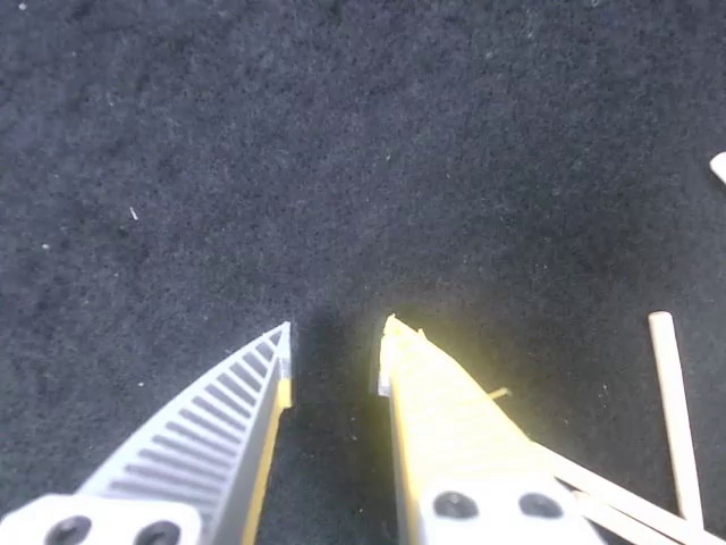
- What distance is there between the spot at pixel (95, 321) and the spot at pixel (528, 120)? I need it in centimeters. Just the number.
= 12
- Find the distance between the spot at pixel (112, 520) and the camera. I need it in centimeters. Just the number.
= 7
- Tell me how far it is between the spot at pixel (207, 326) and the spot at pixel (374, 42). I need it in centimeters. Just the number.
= 8
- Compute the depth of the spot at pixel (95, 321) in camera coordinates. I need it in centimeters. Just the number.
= 13
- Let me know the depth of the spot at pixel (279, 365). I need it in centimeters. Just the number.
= 11
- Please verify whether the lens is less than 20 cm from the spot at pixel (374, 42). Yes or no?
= Yes.
